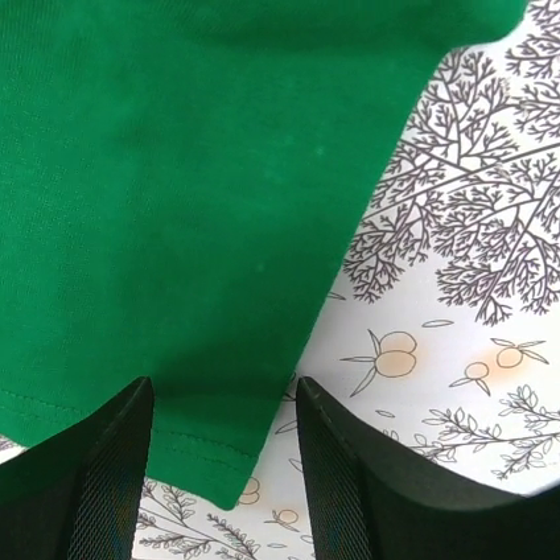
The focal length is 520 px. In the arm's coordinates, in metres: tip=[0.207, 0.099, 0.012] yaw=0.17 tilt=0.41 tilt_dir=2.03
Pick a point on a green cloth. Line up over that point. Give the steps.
Green cloth: pixel (70, 198)
Spot straight below the gripper: (224, 382)
Gap right in the image ≈ -0.039 m
Gap up in the image ≈ 0.053 m
Image right, in the arm's axes = (cos(yaw), sin(yaw)) = (cos(0.17), sin(0.17)) = (0.986, 0.169)
Image up, in the arm's axes = (-sin(yaw), cos(yaw)) = (-0.169, 0.986)
Move = gap right × image right + gap up × image up = -0.039 × (0.986, 0.169) + 0.053 × (-0.169, 0.986) = (-0.047, 0.046) m
Target = tip + move = (0.207, 0.099) + (-0.047, 0.046) = (0.160, 0.145) m
Length of the move = √((-0.047)² + 0.046²) = 0.066 m
Lined up before the move (within 0.02 m)? 0.066 ≥ 0.02, so no
